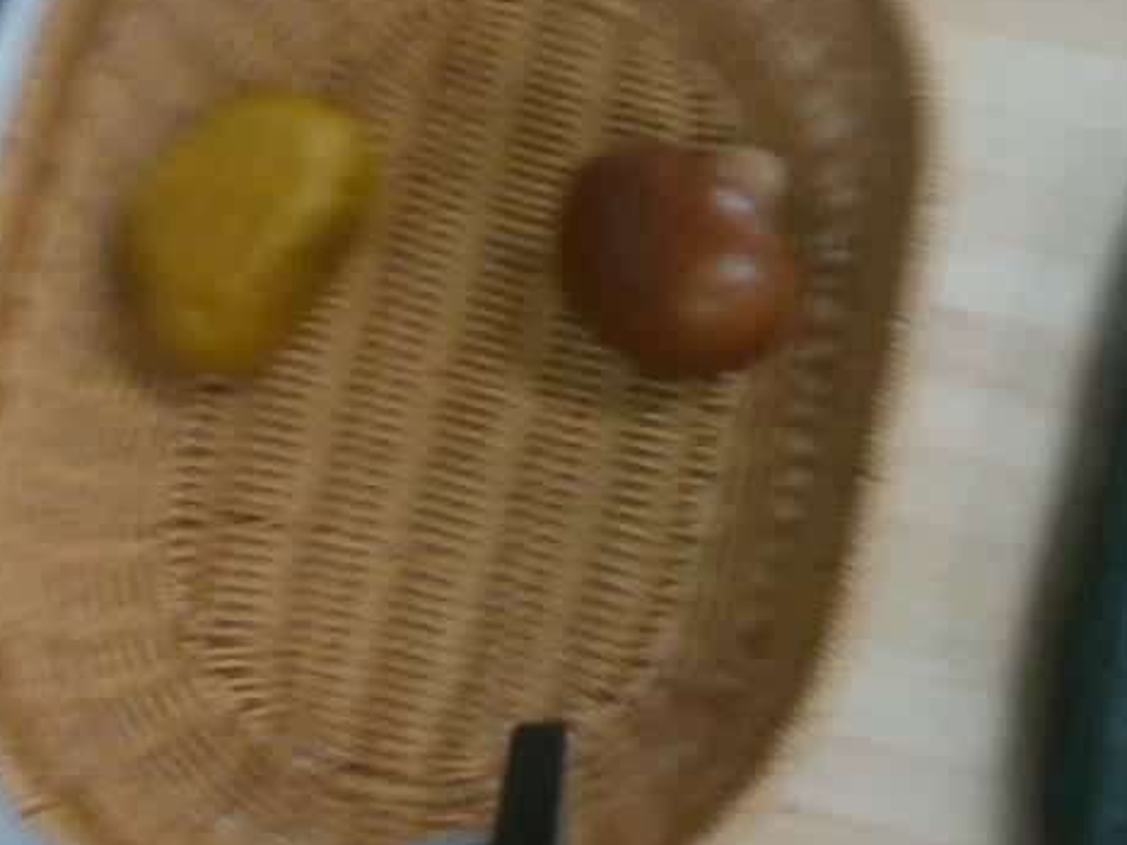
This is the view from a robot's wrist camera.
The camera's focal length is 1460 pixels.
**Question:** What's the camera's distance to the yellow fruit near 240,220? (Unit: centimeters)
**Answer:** 42.4 centimeters.

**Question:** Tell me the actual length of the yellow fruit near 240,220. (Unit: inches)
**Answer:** 3.4 inches.

